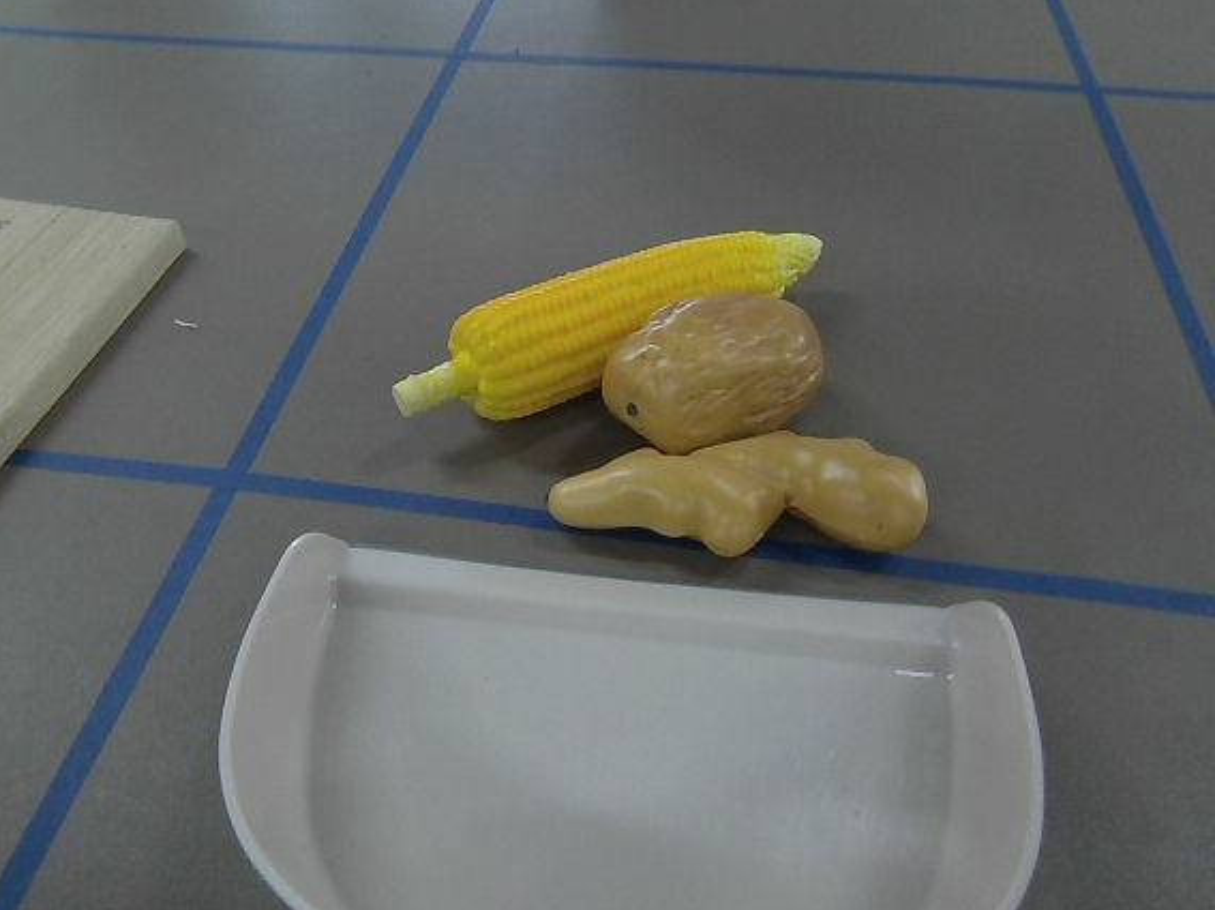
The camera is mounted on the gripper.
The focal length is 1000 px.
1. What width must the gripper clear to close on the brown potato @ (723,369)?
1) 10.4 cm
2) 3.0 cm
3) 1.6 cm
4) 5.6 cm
4) 5.6 cm
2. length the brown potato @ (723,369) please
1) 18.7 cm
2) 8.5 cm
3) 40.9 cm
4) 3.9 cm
2) 8.5 cm
